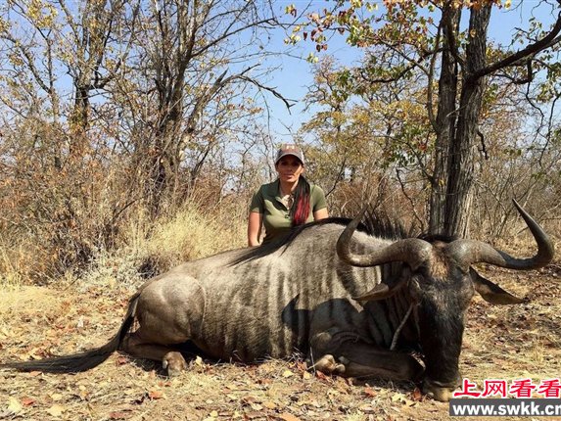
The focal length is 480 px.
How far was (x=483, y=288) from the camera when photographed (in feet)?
11.5

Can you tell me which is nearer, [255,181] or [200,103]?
[200,103]

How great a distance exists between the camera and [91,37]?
11.7m

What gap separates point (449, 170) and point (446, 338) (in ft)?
12.6

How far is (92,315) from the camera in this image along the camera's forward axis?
5571 millimetres

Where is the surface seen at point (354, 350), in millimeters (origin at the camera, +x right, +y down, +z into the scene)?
(558, 1047, 3620)

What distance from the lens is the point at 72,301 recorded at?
5920 millimetres

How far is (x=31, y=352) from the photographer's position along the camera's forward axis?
4453 millimetres

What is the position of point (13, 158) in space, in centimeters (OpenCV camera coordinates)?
(-405, -79, 728)

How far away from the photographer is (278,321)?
4.00m

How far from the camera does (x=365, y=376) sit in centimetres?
354

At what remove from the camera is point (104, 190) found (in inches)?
276

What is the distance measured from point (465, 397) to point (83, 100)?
11.5 metres

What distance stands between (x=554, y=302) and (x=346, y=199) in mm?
8229

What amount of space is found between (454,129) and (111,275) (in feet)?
17.0

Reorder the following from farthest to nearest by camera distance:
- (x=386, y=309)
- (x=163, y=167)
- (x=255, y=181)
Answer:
(x=255, y=181)
(x=163, y=167)
(x=386, y=309)

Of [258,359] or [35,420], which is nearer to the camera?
[35,420]

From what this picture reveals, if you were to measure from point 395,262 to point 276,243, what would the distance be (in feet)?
3.76

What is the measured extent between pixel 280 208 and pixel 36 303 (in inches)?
127

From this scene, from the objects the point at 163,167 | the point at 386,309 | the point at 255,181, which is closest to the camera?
the point at 386,309

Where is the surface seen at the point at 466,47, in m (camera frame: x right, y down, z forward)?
(2.47, -2.16, 6.41)

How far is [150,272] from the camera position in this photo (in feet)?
22.9

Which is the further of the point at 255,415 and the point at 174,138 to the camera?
the point at 174,138
